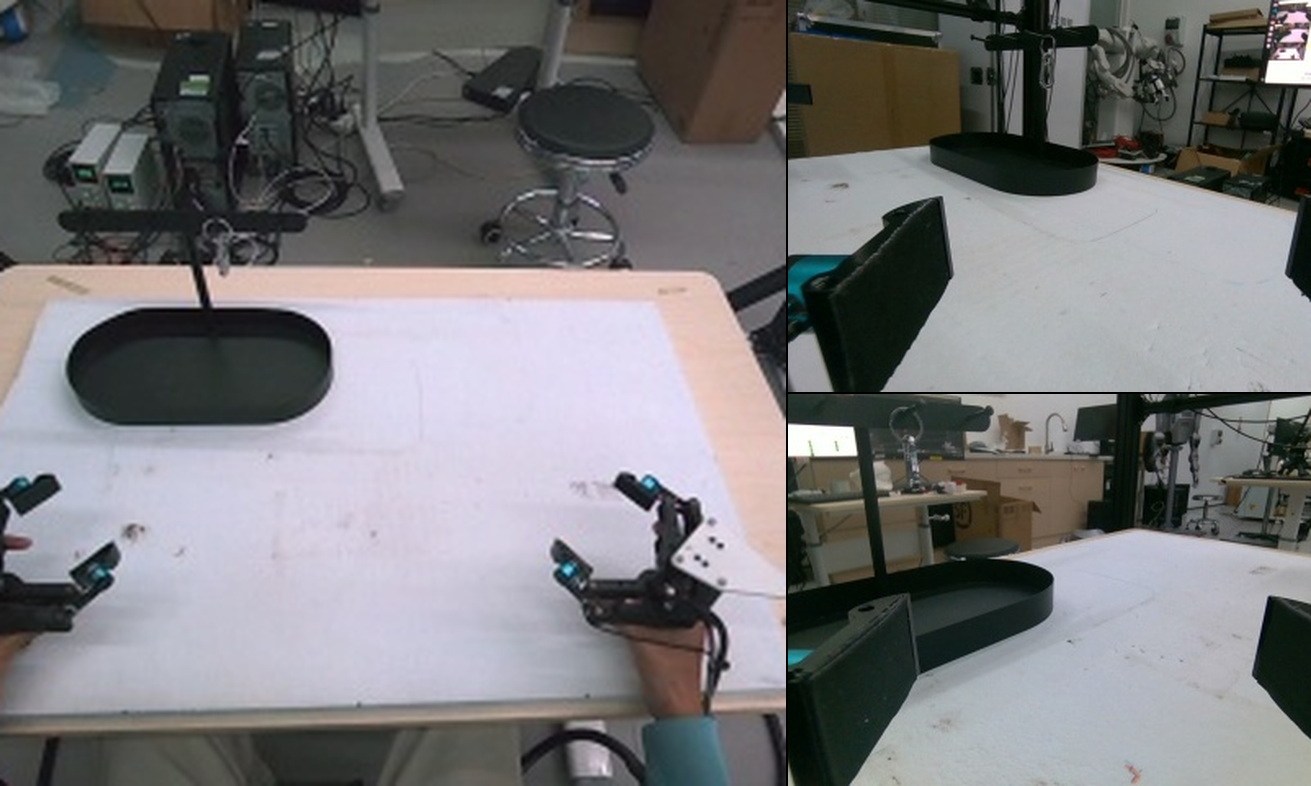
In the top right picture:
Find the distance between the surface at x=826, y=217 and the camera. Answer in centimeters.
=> From the lens, the surface at x=826, y=217 is about 34.4 centimeters away.
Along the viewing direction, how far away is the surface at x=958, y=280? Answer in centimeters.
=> The surface at x=958, y=280 lies at roughly 24.5 centimeters from the camera.
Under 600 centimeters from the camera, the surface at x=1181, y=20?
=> Yes
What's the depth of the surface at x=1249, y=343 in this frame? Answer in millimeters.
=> The surface at x=1249, y=343 lies at roughly 185 millimeters from the camera.
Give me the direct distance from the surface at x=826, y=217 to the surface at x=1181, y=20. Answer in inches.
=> The distance from the surface at x=826, y=217 to the surface at x=1181, y=20 is 136.1 inches.
